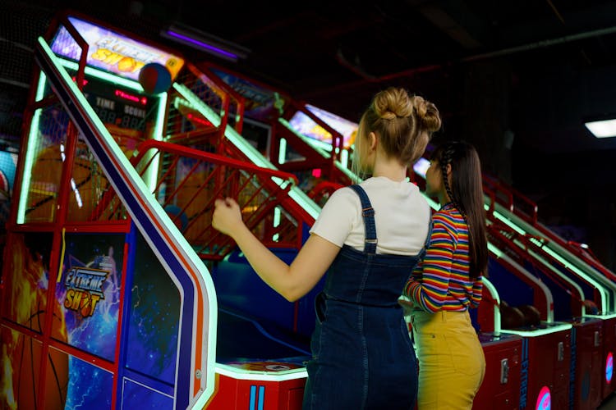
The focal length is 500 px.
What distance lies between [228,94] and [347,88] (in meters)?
4.24

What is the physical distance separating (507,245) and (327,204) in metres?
5.12

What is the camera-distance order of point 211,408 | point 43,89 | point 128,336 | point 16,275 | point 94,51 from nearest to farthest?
point 211,408 < point 128,336 < point 16,275 < point 43,89 < point 94,51

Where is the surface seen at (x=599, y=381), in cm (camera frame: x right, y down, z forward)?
(281, 171, 480)

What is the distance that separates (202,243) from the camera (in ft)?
16.5

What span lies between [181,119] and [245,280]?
116 inches

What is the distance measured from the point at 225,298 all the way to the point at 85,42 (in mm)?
2301

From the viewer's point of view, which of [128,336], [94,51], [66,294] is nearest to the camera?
[128,336]

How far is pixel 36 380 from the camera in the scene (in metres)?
3.12

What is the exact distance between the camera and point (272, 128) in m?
7.51

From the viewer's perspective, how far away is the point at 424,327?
1.88 m

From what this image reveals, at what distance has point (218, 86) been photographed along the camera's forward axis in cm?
547

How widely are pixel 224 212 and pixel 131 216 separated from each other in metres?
1.26

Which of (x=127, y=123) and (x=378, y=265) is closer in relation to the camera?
(x=378, y=265)

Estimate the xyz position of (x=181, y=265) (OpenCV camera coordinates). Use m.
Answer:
(-0.49, 0.23, 1.94)

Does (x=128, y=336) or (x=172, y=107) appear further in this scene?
(x=172, y=107)

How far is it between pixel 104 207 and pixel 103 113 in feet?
10.1

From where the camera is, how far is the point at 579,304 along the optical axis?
507 cm

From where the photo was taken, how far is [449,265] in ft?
5.91

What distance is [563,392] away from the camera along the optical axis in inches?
156

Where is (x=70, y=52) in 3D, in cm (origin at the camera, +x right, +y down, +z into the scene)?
(-235, -150, 491)

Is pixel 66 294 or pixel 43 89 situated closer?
pixel 66 294

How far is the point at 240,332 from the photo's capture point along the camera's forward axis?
354 centimetres
